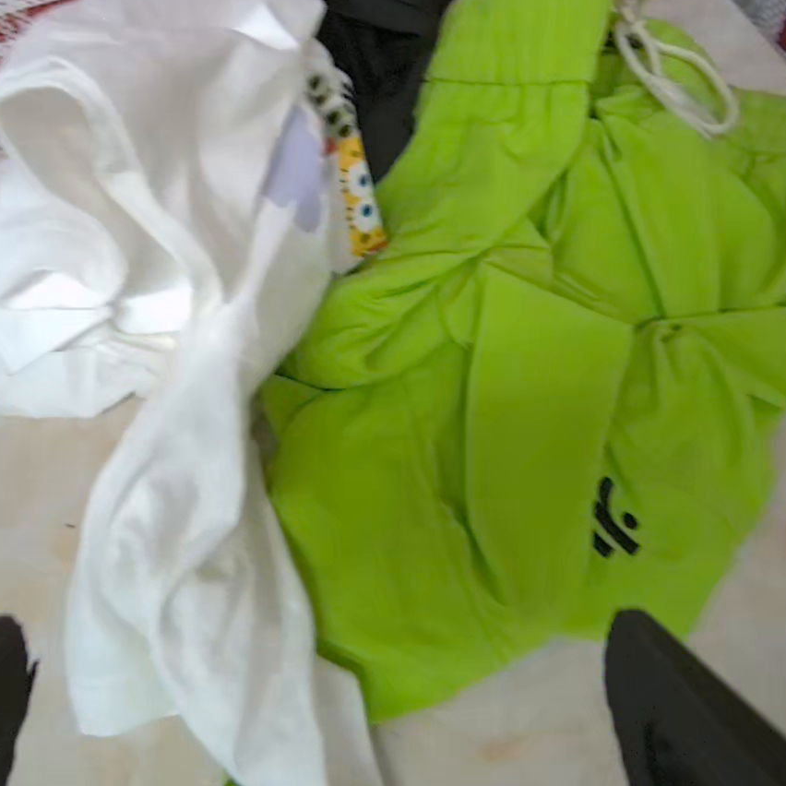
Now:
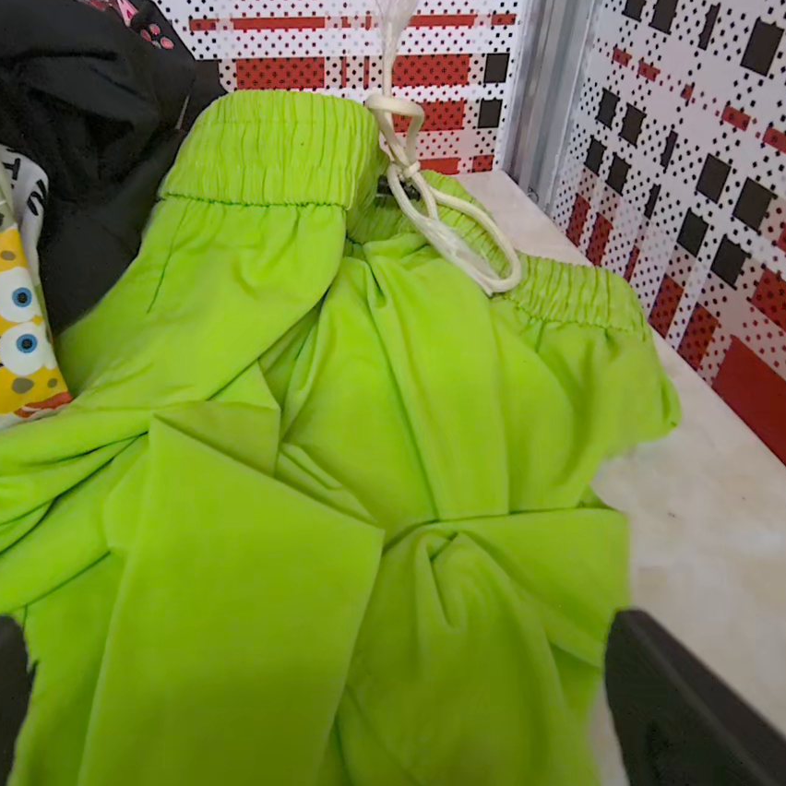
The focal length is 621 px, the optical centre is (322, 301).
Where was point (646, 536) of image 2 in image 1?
out of view
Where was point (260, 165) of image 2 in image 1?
[514, 51]
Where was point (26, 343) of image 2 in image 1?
[366, 210]
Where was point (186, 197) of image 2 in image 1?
[451, 81]
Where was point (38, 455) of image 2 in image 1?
[398, 285]
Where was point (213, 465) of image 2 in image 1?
[523, 289]
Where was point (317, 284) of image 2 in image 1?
[568, 149]
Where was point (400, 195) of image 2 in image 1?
[627, 51]
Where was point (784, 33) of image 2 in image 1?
out of view
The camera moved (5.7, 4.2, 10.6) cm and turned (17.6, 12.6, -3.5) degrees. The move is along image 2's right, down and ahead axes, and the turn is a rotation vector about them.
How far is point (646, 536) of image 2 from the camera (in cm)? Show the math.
Same point in image 1: out of view, so can't triangulate
Depth ≈ 24.0 cm
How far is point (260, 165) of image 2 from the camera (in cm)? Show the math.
Same point in image 1: (514, 51)
Lens distortion: small, but non-square pixels can throw off triangulation
Depth ≈ 26.8 cm
